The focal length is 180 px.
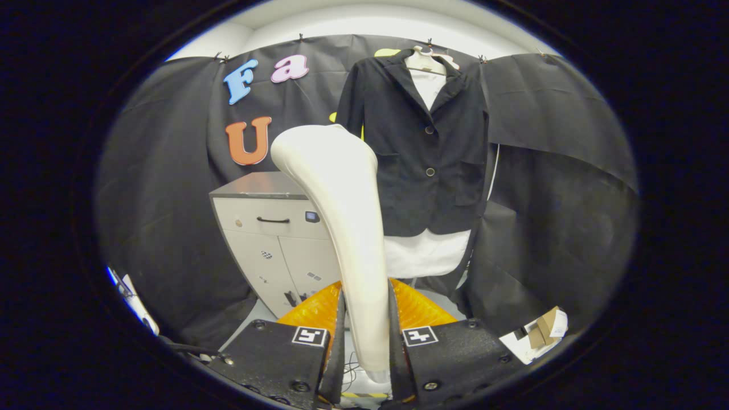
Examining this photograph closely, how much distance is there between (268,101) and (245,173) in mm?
455

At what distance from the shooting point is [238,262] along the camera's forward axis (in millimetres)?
554

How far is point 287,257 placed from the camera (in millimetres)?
556

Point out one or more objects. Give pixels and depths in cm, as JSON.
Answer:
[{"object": "cabinet", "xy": [273, 228], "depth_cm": 49.8}, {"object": "jacket", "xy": [433, 154], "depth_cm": 44.5}]

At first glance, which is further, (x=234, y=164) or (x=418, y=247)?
(x=234, y=164)

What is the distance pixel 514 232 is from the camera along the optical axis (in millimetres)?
795

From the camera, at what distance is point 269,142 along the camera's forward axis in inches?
29.88

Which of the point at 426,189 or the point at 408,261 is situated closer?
the point at 426,189

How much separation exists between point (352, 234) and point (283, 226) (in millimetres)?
456

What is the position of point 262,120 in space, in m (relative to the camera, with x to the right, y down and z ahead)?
(-0.537, -0.501, 0.702)

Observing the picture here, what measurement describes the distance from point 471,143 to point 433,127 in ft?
0.455

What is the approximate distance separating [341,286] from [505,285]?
3.985 ft

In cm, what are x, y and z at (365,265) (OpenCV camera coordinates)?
(-0.3, 4.3, 11.3)

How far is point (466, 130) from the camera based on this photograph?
429 mm

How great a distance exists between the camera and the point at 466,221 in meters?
0.502

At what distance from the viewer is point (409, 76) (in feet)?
1.197

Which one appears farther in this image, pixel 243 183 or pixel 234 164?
pixel 234 164

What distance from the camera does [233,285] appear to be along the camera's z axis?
2.605 ft
